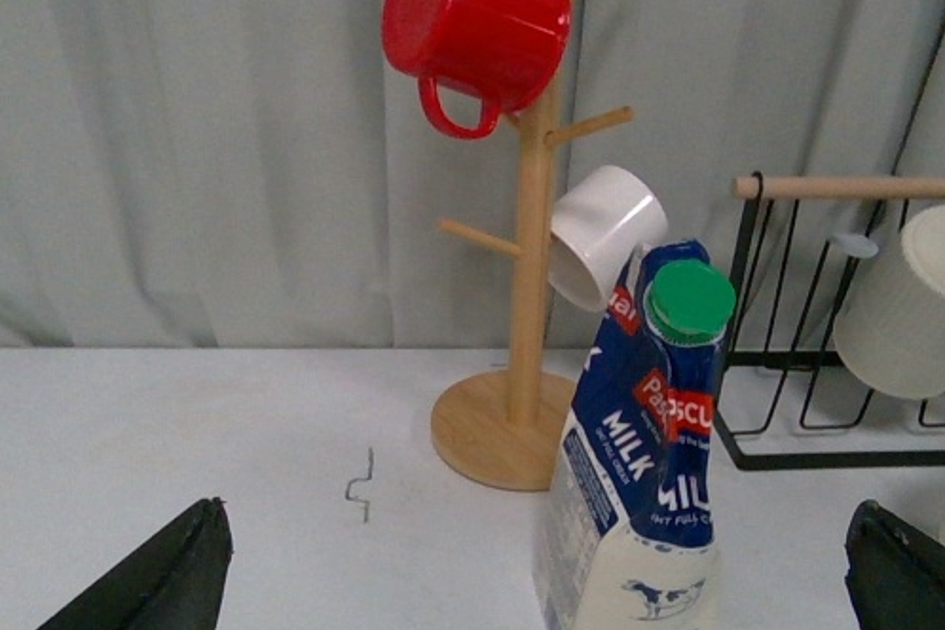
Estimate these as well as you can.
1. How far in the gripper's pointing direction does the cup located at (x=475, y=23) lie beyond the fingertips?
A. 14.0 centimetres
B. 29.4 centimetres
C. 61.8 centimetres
B. 29.4 centimetres
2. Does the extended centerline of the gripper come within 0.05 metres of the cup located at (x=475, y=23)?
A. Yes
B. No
A. Yes
